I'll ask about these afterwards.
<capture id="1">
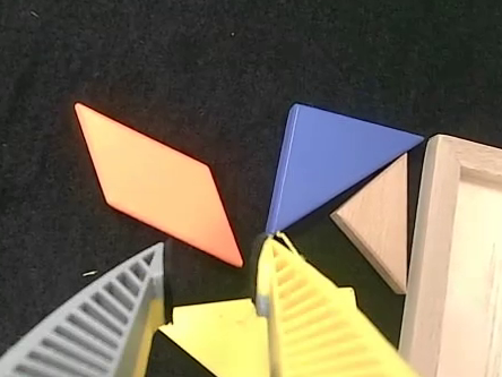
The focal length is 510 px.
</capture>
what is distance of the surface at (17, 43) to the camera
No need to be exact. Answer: It's 170 millimeters away.
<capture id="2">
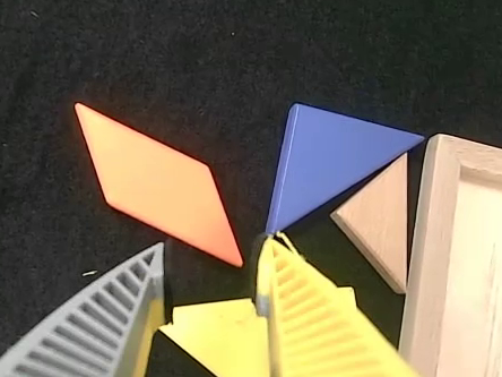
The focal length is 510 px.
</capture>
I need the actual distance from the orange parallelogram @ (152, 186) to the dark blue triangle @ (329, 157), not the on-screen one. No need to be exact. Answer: Roughly 61 millimeters in a straight line.
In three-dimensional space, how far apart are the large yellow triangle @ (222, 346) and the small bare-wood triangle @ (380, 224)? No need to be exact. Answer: Best guess: 66 millimeters.
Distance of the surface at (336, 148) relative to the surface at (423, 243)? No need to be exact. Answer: About 42 millimeters apart.
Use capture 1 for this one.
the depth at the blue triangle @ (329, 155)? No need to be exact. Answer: Roughly 177 millimeters.
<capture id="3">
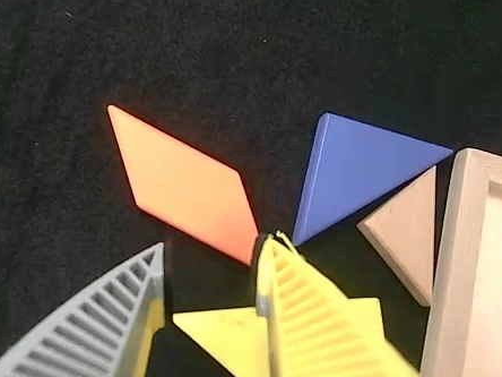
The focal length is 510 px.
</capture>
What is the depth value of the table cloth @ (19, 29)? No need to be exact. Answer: 171 millimeters.
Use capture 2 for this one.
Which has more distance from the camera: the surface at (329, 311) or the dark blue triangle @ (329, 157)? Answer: The dark blue triangle @ (329, 157) is the more distant one.
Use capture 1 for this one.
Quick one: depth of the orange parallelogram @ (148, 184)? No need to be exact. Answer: Approximately 168 millimeters.
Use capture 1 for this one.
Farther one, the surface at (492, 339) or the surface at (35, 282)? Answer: That's the surface at (492, 339).
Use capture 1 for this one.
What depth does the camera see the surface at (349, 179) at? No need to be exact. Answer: Estimated at 178 millimeters.
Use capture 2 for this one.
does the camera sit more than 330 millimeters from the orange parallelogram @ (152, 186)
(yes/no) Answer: no
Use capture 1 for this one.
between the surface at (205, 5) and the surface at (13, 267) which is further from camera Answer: The surface at (205, 5) sits farther back.
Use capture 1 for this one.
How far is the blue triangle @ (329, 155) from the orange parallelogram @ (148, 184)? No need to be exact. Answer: Approximately 62 millimeters.
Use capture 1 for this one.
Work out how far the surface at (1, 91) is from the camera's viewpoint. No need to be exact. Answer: About 166 millimeters from the camera.
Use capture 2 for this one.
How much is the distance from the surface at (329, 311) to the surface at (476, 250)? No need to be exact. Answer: Close to 100 millimeters.
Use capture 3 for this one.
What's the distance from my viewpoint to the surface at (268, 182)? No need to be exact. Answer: It's roughly 179 millimeters from the lens.
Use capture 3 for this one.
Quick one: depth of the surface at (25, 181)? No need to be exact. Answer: The surface at (25, 181) sits about 163 millimeters away.
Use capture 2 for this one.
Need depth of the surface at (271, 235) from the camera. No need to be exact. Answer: I'd estimate 170 millimeters.
